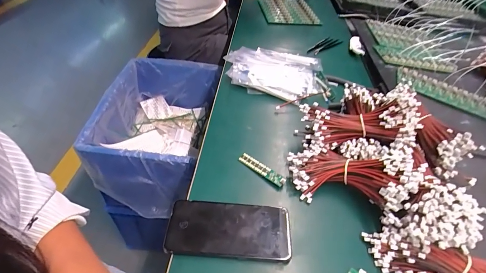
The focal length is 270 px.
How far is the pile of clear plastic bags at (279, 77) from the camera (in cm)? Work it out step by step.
Edge pixels: (226, 71), (322, 89)
Real span parallel to the image plane ≈ 22.4 cm
Apparent span = √((322 − 226)² + (89 − 71)²) = 98 px
Distance from the camera = focal length × real span ÷ apparent span = 270 × 22.4 ÷ 98 = 61.7 cm
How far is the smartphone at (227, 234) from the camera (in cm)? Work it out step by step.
Edge pixels: (167, 226), (290, 234)
Real span parallel to the image plane ≈ 15.8 cm
Apparent span = √((290 − 167)² + (234 − 226)²) = 123 px
Distance from the camera = focal length × real span ÷ apparent span = 270 × 15.8 ÷ 123 = 34.7 cm
